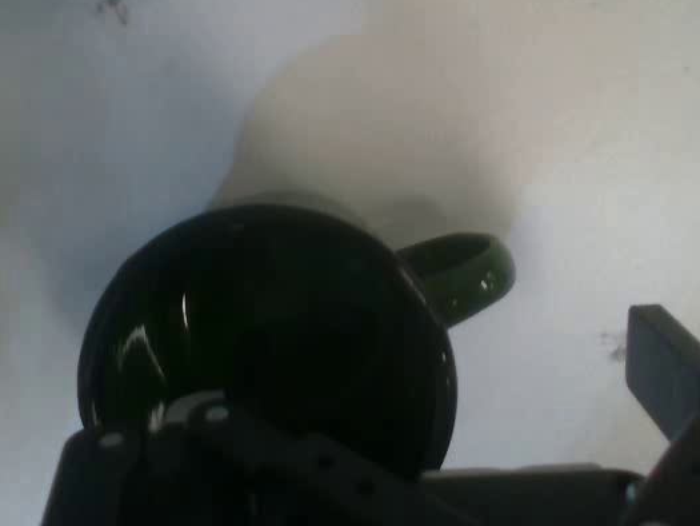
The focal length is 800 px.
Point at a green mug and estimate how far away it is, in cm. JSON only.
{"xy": [278, 306], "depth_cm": 22.9}
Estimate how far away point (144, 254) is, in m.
0.196
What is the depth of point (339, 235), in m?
0.186
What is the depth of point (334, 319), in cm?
22.5
